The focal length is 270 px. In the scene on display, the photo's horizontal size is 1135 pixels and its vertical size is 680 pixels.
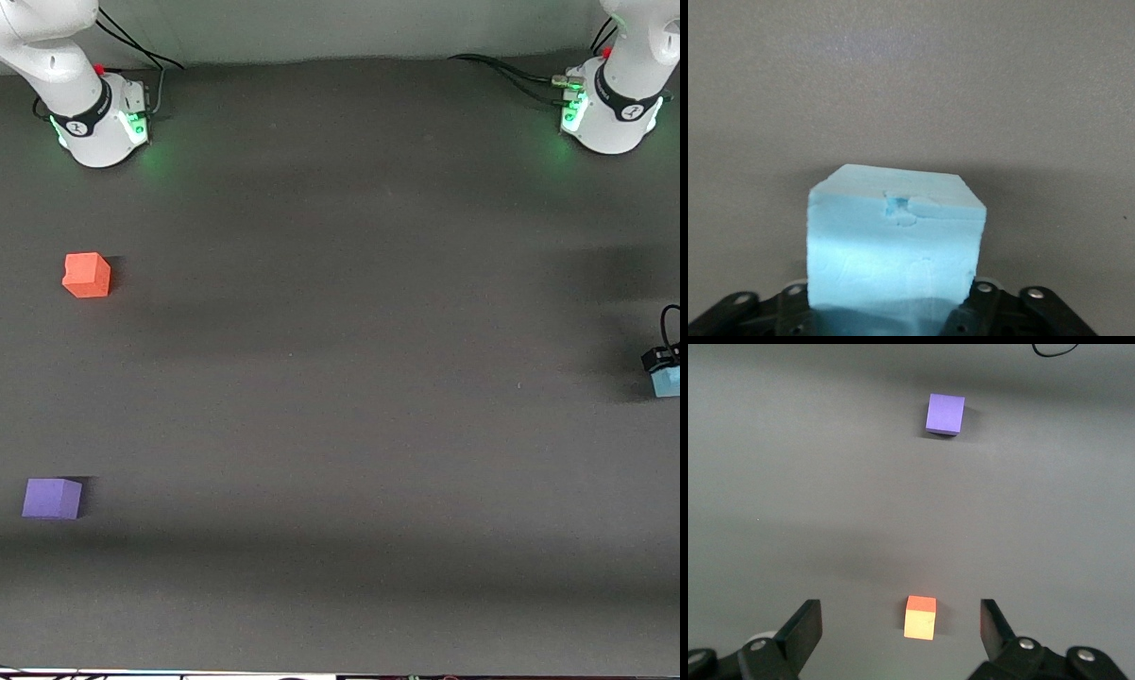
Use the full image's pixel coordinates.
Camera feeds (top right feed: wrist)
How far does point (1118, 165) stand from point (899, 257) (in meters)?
0.130

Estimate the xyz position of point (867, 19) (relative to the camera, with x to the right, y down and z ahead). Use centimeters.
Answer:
(-2.2, -7.4, 13.1)

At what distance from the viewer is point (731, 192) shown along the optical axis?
146 millimetres

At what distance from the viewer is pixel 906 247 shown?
0.307 ft

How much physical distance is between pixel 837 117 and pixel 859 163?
0.086 feet

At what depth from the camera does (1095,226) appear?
0.492 feet

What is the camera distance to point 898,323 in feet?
0.327

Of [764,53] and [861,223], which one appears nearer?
[861,223]

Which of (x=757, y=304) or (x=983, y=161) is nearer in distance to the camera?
(x=757, y=304)

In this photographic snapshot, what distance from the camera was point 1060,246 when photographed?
15.2 centimetres

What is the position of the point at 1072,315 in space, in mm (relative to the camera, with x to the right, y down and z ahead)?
(56, 51, 94)

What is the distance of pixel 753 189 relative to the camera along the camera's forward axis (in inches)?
5.74

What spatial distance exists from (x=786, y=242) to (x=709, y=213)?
0.146 ft

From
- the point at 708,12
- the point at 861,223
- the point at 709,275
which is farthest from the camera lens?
the point at 709,275

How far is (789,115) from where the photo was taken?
13.9 cm

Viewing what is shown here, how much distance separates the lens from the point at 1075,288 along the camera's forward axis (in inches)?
6.17

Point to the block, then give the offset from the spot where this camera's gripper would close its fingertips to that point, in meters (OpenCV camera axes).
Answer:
(894, 238), offset (0.004, -0.039, -0.071)
